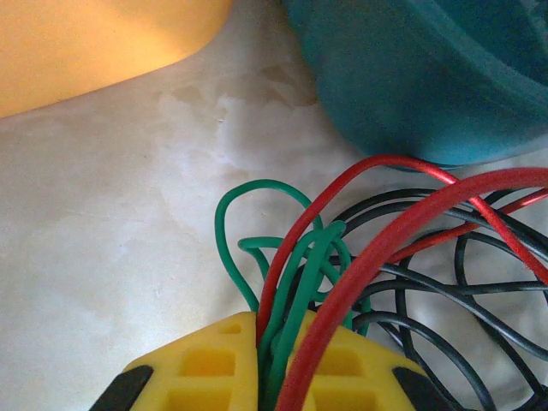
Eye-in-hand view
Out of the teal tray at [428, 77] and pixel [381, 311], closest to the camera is the teal tray at [428, 77].
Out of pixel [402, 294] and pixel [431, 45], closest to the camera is pixel [431, 45].
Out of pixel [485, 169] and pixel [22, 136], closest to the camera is pixel [22, 136].
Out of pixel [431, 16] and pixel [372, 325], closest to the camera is pixel [431, 16].
